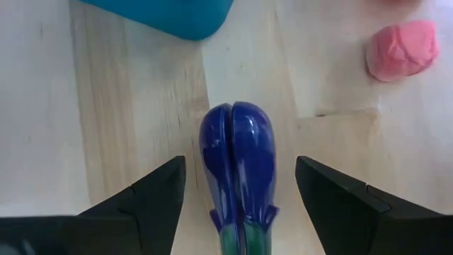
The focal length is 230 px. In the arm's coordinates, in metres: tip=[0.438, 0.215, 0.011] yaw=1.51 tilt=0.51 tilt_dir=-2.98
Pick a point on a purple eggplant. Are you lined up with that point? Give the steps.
Purple eggplant: at (237, 166)
Where the gripper would land: (247, 166)
Gap right in the image ≈ -0.003 m
Gap up in the image ≈ 0.000 m
Image right, in the arm's axes = (cos(yaw), sin(yaw)) = (cos(1.51), sin(1.51)) = (0.061, 0.998)
Image up, in the arm's axes = (-sin(yaw), cos(yaw)) = (-0.998, 0.061)
Move = gap right · image right + gap up · image up = -0.003 · (0.061, 0.998) + 0.000 · (-0.998, 0.061) = (0.000, -0.003) m
Goal = tip + move = (0.438, 0.215) + (0.000, -0.003) = (0.438, 0.212) m
Distance to move = √(0.000² + (-0.003)²) = 0.003 m
Lined up (within 0.02 m)? 0.003 < 0.02, so yes
